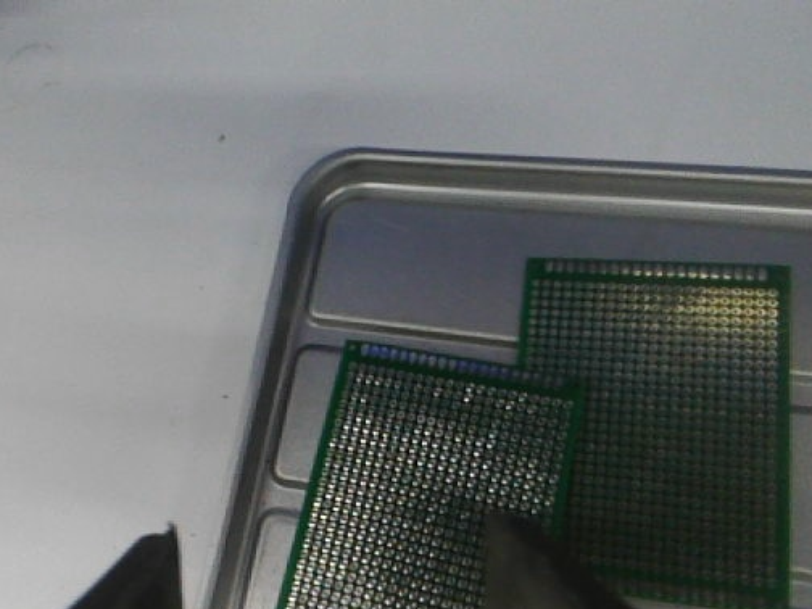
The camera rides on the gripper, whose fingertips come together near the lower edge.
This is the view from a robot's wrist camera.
Report the distance the tray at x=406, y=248 lies ahead of the fingertips along the gripper's heading. Answer in centimetres. Roughly is fine. -> About 12 cm
Work out how far left or right the tray is from the claw. Answer in centimetres. Roughly is fine. -> Right 2 cm
